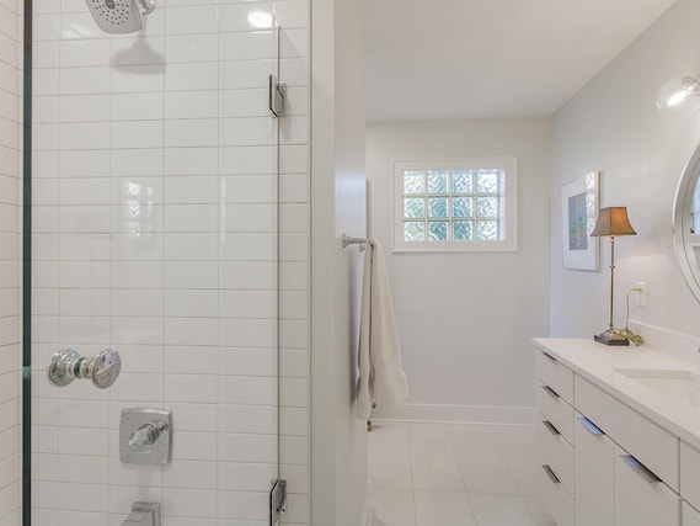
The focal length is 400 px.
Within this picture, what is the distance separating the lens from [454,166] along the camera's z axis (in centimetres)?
325

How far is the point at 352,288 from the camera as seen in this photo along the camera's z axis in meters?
1.66

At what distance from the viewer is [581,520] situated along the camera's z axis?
1.58 metres

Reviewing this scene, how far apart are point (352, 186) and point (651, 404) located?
118cm

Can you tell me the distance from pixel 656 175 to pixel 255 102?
6.25ft

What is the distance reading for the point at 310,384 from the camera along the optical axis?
1141 millimetres

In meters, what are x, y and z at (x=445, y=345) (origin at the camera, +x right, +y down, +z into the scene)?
(0.76, 0.66, 3.24)

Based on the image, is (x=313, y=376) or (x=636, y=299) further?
(x=636, y=299)

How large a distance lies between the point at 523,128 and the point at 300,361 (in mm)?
2865

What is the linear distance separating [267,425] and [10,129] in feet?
3.68

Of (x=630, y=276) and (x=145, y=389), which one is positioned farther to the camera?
(x=630, y=276)

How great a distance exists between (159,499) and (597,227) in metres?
2.21

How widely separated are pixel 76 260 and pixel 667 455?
5.19 ft

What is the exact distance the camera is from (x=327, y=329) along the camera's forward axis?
3.75ft

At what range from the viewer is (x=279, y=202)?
3.75 ft

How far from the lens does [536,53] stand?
226cm

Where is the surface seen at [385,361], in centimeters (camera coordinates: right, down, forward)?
(14, 38, 158)

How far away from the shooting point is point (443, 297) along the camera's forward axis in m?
3.24

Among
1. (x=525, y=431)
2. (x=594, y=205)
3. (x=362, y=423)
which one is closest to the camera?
(x=362, y=423)

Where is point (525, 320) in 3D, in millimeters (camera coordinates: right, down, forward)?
(1377, 453, 3185)

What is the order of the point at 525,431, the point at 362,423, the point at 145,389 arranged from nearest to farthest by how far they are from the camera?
the point at 145,389 → the point at 362,423 → the point at 525,431

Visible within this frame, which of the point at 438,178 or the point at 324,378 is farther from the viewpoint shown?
the point at 438,178

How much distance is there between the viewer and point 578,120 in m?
2.70
